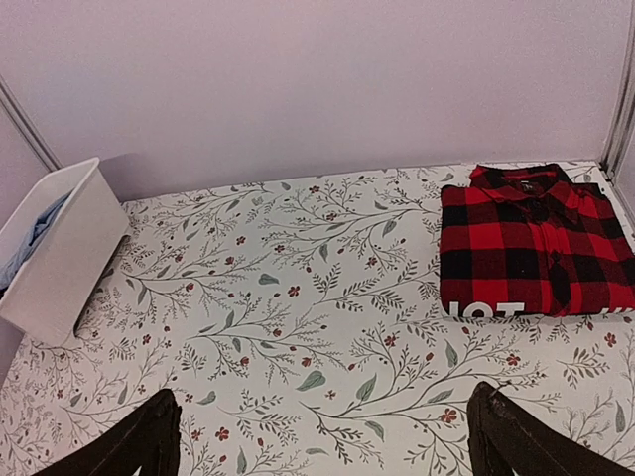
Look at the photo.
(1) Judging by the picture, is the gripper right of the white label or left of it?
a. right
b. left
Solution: b. left
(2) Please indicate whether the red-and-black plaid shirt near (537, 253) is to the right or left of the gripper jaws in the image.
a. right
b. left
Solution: a. right
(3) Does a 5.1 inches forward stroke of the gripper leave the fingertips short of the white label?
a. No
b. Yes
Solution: b. Yes
